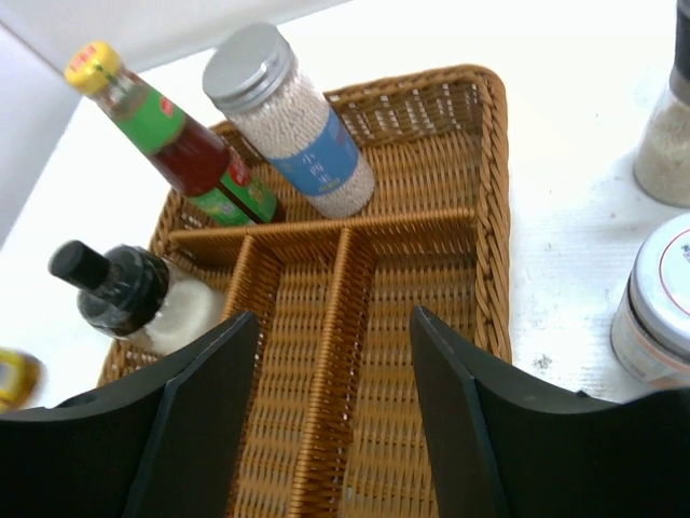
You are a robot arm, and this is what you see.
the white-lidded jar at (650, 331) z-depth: 0.177 meters
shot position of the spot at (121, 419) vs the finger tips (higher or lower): lower
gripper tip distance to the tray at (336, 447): 0.146 meters
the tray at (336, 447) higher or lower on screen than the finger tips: lower
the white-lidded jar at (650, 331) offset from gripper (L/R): 0.133 meters to the right
